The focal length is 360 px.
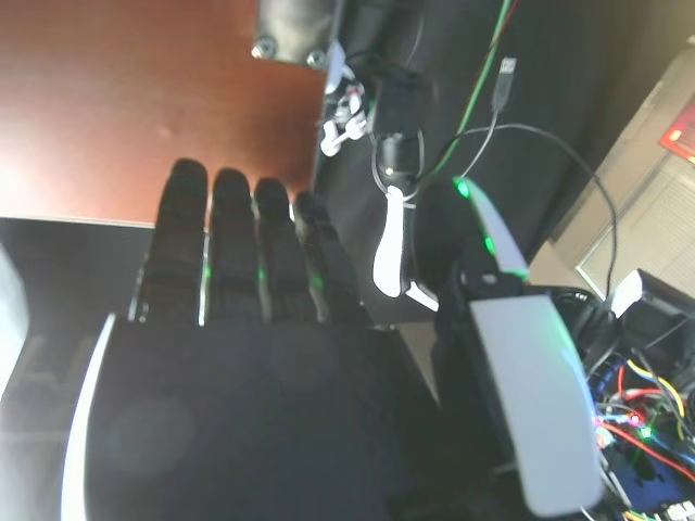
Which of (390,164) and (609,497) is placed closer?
(609,497)

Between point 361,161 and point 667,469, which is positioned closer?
point 667,469

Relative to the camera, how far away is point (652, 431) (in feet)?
1.007

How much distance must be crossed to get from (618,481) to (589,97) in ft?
2.988

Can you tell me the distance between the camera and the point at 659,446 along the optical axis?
0.299m

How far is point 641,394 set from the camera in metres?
0.348

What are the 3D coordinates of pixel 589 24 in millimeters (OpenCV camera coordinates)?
(489, -557, 742)

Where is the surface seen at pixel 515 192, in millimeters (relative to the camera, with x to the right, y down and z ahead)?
(461, -277, 1061)

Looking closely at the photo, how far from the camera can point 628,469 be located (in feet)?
0.968

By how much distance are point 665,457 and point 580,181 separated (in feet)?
3.292

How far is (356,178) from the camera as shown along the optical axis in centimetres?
89.8

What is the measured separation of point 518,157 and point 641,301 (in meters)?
0.689

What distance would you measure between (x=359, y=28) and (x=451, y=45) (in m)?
0.190

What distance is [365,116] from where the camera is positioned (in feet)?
1.179

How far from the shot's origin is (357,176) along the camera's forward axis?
89.6 centimetres

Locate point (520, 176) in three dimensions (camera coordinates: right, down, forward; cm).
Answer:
(46.1, -31.5, 102.5)

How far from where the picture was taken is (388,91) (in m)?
0.353

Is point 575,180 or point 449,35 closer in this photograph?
point 449,35

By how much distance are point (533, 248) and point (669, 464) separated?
1.051 meters

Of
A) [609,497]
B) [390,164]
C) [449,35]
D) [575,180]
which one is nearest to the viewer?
[609,497]

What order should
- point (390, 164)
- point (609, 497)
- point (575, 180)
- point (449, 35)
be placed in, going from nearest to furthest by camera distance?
point (609, 497) → point (390, 164) → point (449, 35) → point (575, 180)

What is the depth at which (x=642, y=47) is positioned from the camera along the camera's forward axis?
0.790 meters

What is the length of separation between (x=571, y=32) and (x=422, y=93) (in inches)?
24.90
